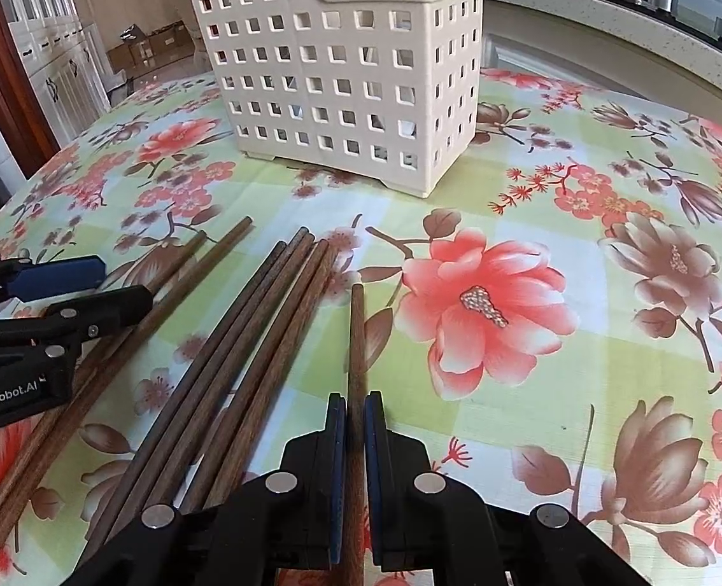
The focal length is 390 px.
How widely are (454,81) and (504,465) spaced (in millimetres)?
171

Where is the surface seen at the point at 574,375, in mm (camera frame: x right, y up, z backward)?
(81, -30, -131)

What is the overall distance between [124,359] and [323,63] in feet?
0.550

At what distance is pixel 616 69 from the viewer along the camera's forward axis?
360 millimetres

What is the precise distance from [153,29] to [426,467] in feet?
20.490

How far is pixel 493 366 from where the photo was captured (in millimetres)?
138

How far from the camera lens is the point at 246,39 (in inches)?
6.89

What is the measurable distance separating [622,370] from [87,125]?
8.764 ft

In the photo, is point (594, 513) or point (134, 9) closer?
point (594, 513)

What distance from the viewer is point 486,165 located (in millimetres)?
223

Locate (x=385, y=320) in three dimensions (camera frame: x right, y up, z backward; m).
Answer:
(0.010, -0.011, -0.156)

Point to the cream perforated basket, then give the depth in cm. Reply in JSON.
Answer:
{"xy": [351, 62], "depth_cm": 16.0}

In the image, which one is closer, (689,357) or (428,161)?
(689,357)

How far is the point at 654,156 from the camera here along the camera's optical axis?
0.229 m

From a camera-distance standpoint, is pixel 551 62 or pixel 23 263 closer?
pixel 23 263

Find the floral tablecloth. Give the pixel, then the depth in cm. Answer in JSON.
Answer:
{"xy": [637, 209], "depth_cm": 19.0}

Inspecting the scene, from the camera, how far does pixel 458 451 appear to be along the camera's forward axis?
0.119 m

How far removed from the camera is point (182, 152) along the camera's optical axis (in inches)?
11.06

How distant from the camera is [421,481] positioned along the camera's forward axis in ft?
0.240

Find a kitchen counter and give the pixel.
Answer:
(637, 31)
